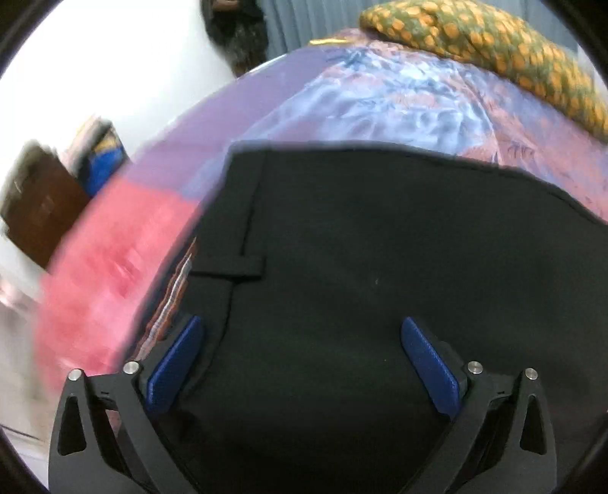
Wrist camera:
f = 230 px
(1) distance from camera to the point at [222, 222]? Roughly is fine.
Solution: Approx. 0.14 m.
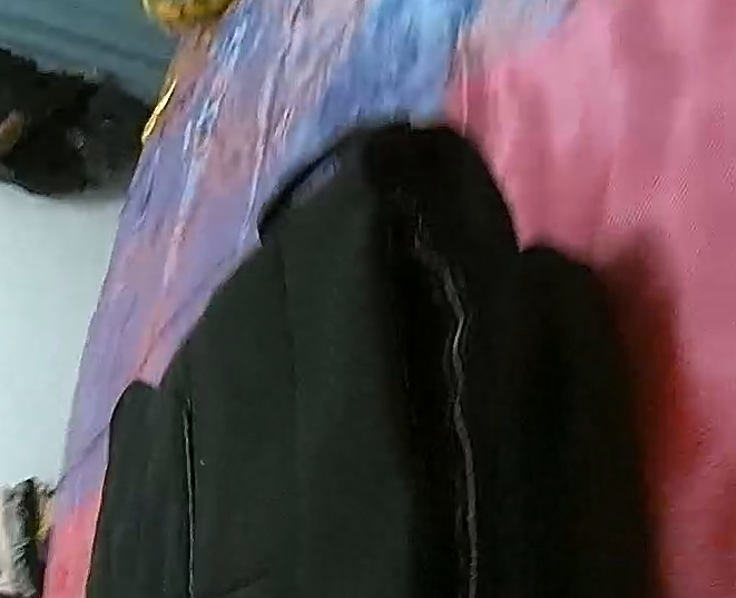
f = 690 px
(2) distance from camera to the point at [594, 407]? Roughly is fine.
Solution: Approx. 0.13 m.
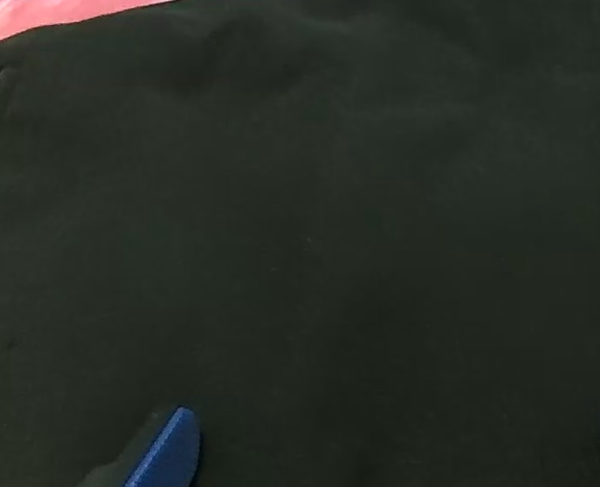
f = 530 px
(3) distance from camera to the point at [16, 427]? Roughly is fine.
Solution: Approx. 0.13 m.
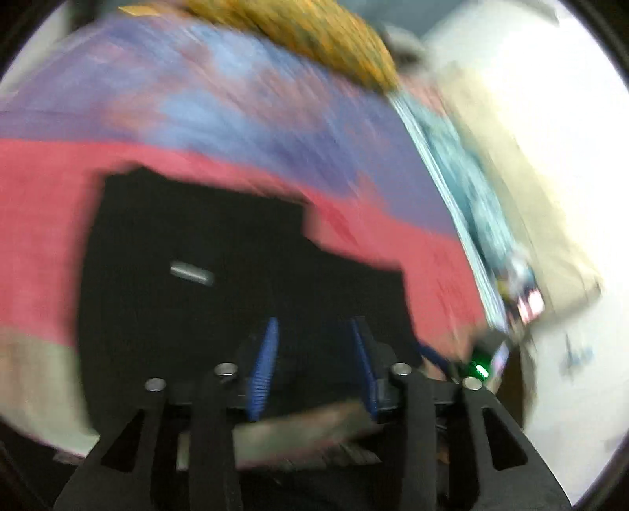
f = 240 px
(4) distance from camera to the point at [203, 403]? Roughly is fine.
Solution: Approx. 0.06 m.
